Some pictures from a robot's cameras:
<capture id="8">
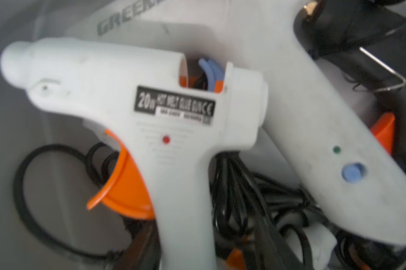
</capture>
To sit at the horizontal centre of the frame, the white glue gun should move right.
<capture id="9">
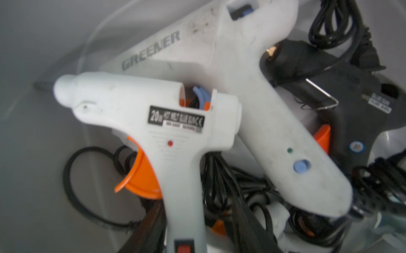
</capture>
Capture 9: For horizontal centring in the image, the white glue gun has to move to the right.
